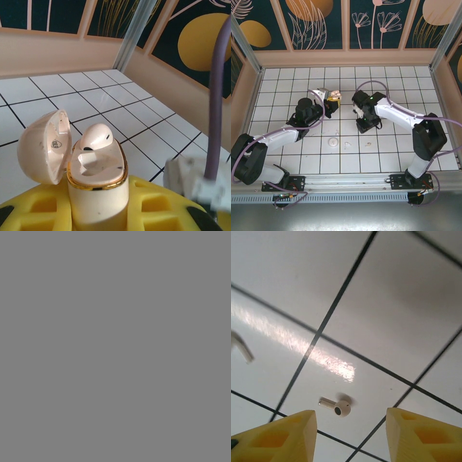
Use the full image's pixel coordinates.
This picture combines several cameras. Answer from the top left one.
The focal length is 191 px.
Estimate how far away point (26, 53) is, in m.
0.521
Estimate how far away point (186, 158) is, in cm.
16.9
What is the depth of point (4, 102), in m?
0.409
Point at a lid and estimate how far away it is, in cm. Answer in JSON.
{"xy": [44, 146], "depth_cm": 6.6}
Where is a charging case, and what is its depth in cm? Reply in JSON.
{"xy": [96, 185], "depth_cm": 6.0}
